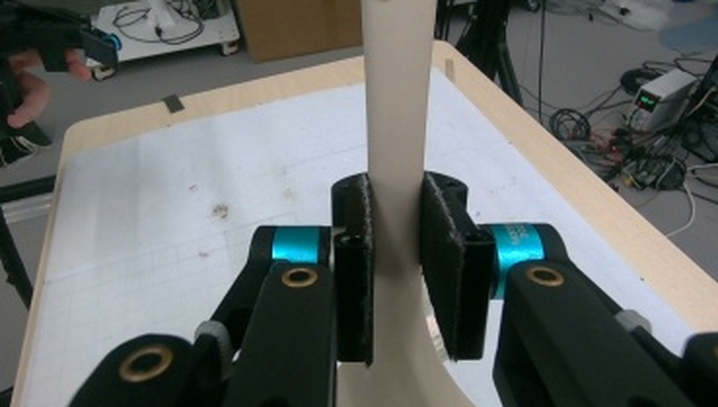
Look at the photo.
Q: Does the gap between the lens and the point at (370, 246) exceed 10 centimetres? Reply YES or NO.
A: NO
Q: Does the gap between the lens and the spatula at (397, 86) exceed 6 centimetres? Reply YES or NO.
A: YES
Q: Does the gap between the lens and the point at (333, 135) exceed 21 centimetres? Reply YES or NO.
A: YES
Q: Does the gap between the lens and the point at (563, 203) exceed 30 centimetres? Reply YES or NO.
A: YES
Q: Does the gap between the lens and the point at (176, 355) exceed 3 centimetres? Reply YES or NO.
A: YES
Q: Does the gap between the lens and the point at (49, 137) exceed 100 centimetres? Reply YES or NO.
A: YES
